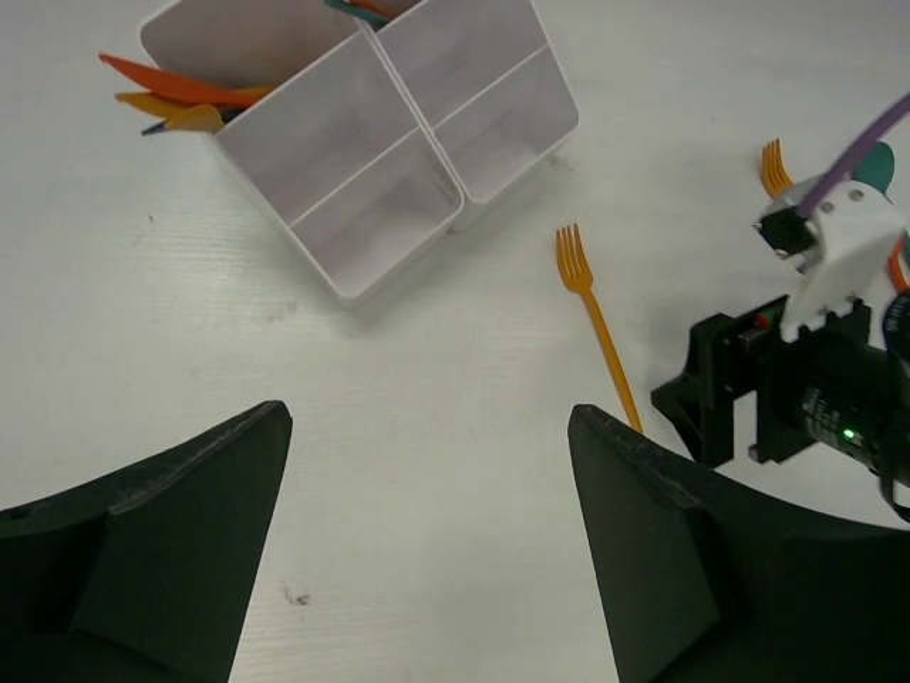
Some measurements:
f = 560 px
Suppose a light puff of air blows the thin orange utensil near <576, 273> slightly toward the camera's left. Do the thin orange utensil near <576, 273> and the orange-red utensil near <181, 88> end up further apart or closer together? Format: JSON
=> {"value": "closer together"}
Which direction, left or right, would you tug the orange-red utensil near <181, 88> to get it farther from the middle of the image? Format: JSON
=> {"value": "left"}
On a round trip from its current spot to the thin orange utensil near <576, 273> and back, does the gripper's outbound leg head left in the camera view? Format: JSON
=> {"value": "no"}
Someone says the thin orange utensil near <576, 273> is nearer to the camera than the orange-red utensil near <181, 88>. Are they right? Format: JSON
=> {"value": "no"}
Would the orange-red utensil near <181, 88> lead if the orange-red utensil near <181, 88> and the thin orange utensil near <576, 273> got reeled in toward the camera together? Format: JSON
=> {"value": "yes"}
